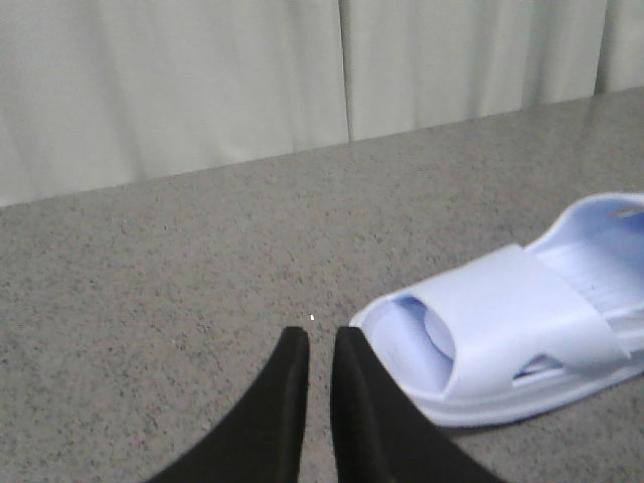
Say the depth of point <526, 178>.
A: 1.88 meters
B: 0.98 meters
C: 0.51 meters
=> C
please estimate depth for point <268, 81>
A: 0.55 meters
B: 1.65 meters
C: 0.80 meters
D: 1.15 meters
=> A
How far off is point <116, 155> from point <144, 249>?
A: 0.27 meters
B: 0.15 meters
=> B
Camera-wise, point <583, 318> or point <144, 249>, which is closer?
A: point <144, 249>
B: point <583, 318>
=> B
What is the direct line distance between point <526, 178> and point <268, 81>?
A: 0.30 meters
B: 0.14 meters
=> A
From where the camera sits, does point <441, 401> lie nearer than point <116, 155>?
A: No
B: Yes
=> B
